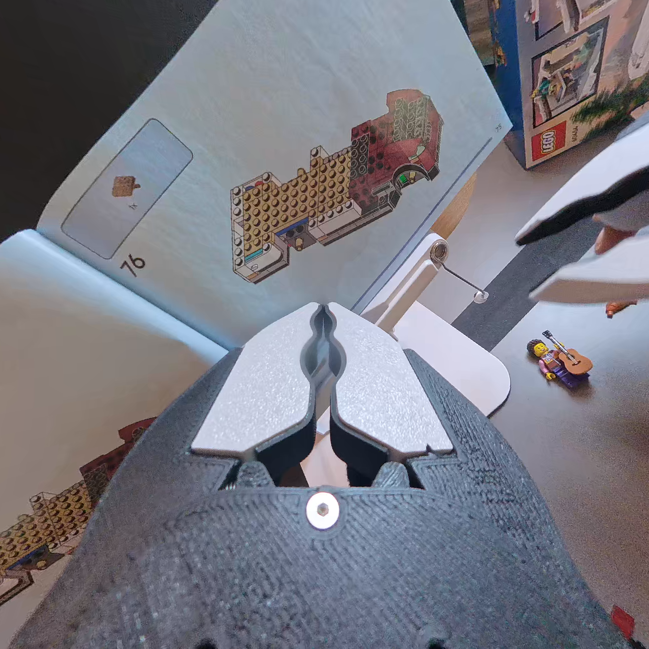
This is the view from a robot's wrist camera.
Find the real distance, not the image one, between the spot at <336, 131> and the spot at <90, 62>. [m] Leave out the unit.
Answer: 0.086
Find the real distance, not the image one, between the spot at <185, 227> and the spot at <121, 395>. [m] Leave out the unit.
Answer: 0.072
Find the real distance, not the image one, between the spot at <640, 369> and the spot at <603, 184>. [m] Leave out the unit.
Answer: 0.152
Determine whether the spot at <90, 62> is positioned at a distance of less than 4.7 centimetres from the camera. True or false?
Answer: false
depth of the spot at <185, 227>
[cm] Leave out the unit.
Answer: 10.4
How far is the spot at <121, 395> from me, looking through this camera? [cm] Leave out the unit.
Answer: 11.1
